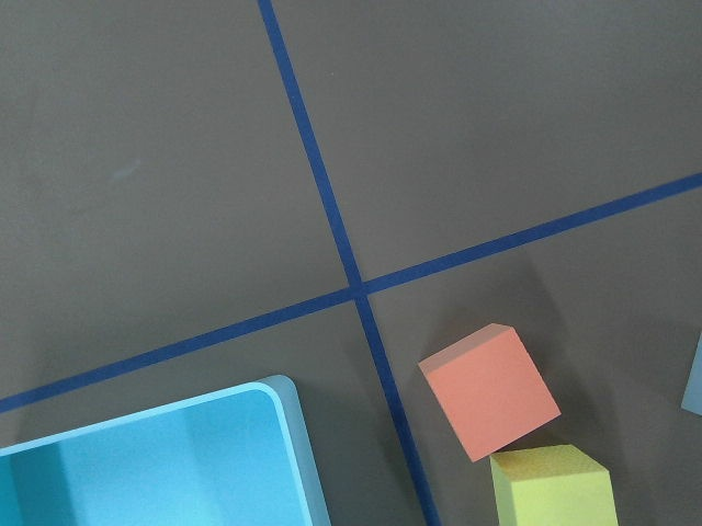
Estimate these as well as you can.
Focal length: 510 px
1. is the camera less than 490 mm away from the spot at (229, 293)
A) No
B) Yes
B) Yes
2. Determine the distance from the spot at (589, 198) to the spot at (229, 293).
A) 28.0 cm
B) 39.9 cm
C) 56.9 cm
A) 28.0 cm
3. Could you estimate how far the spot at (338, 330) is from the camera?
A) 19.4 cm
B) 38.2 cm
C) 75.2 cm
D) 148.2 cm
B) 38.2 cm
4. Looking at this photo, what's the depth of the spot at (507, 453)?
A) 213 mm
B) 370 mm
B) 370 mm
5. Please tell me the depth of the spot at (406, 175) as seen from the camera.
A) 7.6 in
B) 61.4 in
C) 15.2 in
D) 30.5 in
C) 15.2 in
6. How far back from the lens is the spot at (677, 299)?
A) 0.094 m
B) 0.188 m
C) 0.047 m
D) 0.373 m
D) 0.373 m
